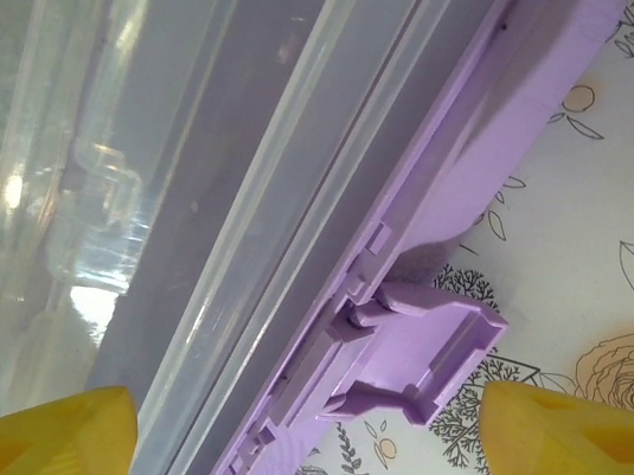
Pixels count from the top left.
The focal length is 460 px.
which farther pixel x=520, y=219 vs pixel x=608, y=410:
pixel x=520, y=219
distance camera to pixel x=586, y=79:
14 centimeters
pixel x=590, y=270 vs pixel x=625, y=444 farther:
pixel x=590, y=270
range to pixel x=540, y=273:
15 centimeters
d(pixel x=586, y=79, pixel x=590, y=270):
6 centimeters
depth at pixel x=497, y=474:
9 centimeters
